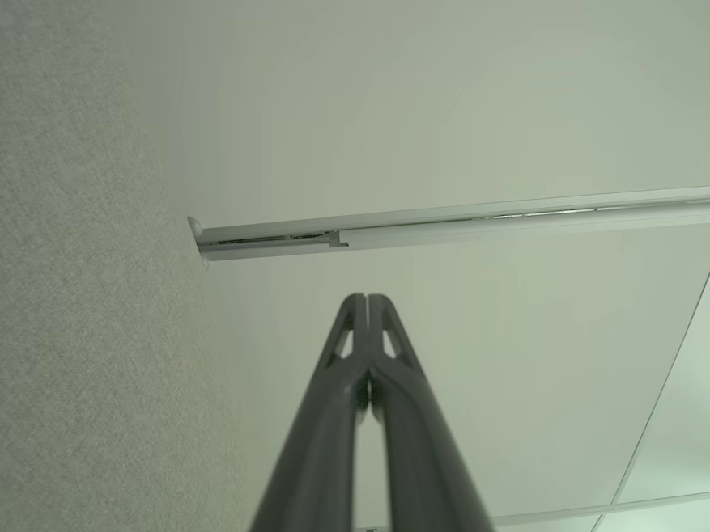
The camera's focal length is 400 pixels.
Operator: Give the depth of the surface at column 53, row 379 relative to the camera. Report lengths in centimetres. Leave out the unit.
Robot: 19.5
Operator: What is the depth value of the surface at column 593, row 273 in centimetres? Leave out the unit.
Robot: 80.0
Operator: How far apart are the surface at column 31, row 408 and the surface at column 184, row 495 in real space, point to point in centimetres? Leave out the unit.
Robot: 17.1
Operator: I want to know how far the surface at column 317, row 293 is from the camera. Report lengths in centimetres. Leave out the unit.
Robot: 80.3
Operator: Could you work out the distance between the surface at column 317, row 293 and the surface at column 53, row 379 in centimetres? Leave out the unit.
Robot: 61.3
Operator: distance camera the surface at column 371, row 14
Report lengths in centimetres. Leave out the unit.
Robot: 58.3
